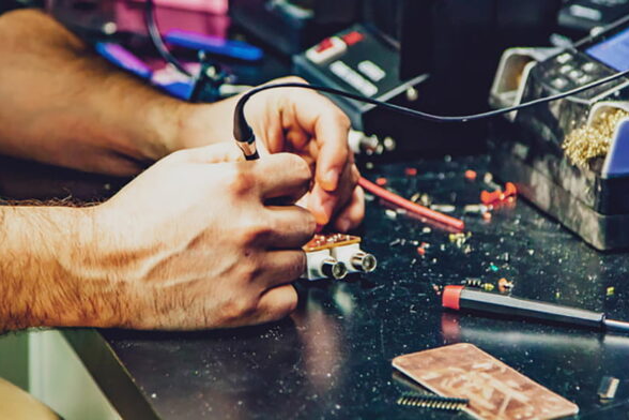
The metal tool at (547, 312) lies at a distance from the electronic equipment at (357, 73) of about 0.379 metres.
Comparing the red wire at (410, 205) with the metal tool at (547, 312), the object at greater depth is the red wire.
